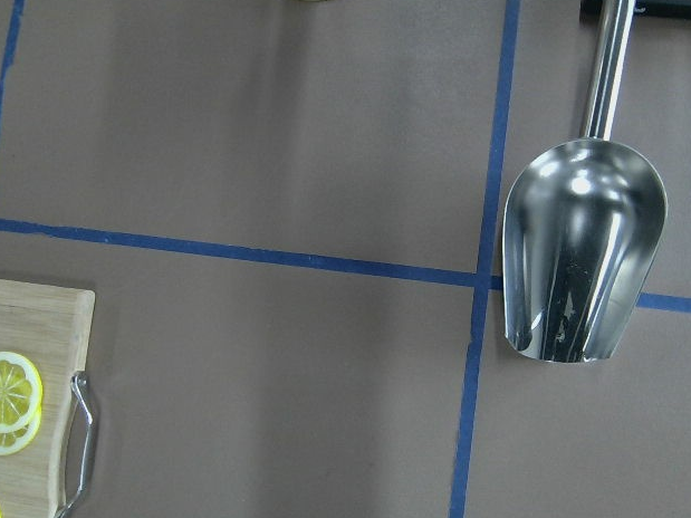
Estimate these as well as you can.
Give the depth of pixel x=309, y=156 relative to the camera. 39.1 centimetres
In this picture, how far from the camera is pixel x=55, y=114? 41.9 centimetres
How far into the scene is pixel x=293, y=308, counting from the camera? 38.3 centimetres
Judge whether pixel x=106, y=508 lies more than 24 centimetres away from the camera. yes
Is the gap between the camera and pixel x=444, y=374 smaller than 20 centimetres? no
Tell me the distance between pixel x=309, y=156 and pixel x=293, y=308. 11.5 centimetres
